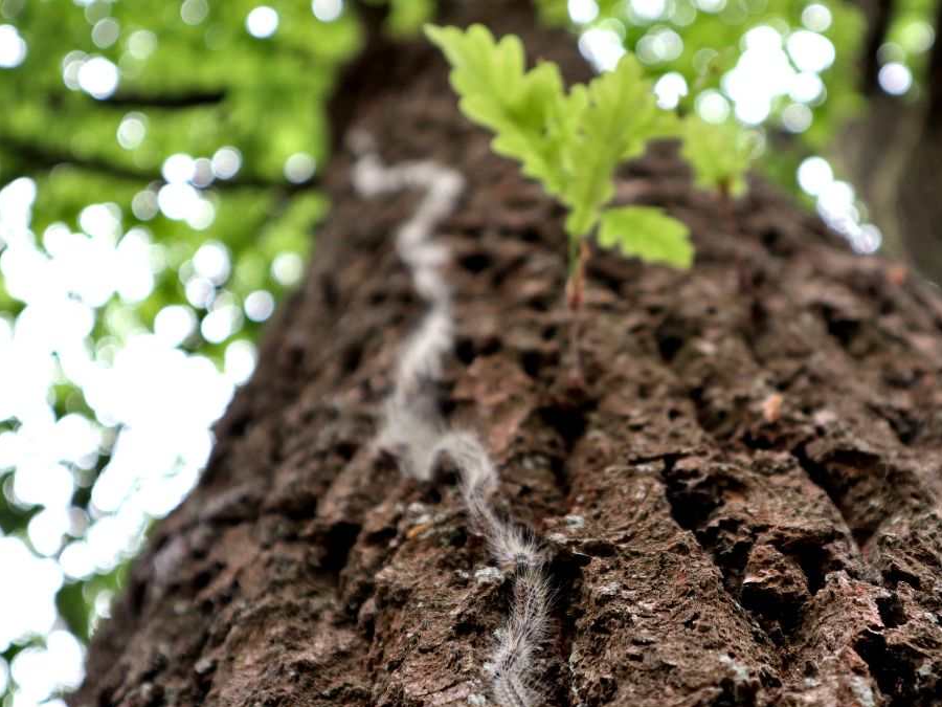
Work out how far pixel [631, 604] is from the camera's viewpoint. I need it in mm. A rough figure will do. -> 226 millimeters
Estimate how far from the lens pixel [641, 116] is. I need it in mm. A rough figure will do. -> 280 millimeters
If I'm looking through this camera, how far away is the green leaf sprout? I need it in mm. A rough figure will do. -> 284 millimeters
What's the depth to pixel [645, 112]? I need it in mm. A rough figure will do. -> 280 millimeters
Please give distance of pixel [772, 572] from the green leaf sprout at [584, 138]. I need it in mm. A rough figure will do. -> 116 millimeters
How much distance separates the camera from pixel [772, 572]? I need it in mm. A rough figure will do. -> 232 millimeters
